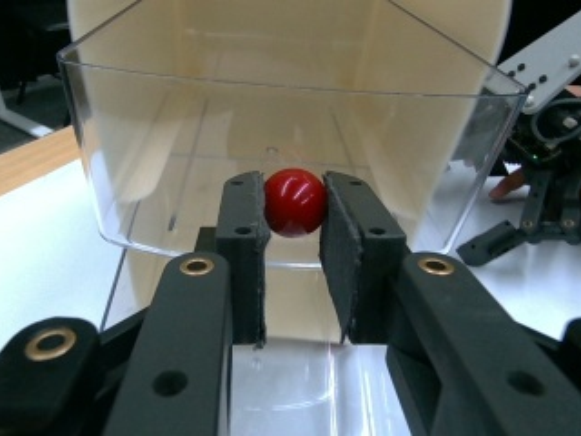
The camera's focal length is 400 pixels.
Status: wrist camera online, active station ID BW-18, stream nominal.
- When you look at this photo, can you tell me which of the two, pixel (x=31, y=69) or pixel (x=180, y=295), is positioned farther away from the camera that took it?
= pixel (x=31, y=69)
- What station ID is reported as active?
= The active station ID is BW-18.
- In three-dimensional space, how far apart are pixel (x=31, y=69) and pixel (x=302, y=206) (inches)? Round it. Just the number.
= 94
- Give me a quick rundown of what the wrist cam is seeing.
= A black two-jaw gripper is holding a shiny red ball in front of a clear plastic container. A large cream-coloured object sits behind it, on a white surface with a wood-toned edge at left. Part of another robot arm and a fingertip are visible on the right.
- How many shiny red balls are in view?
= Just one.
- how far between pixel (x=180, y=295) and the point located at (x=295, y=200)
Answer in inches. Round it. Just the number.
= 2
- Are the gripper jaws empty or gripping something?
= Gripping something.
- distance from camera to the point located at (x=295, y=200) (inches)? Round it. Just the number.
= 4
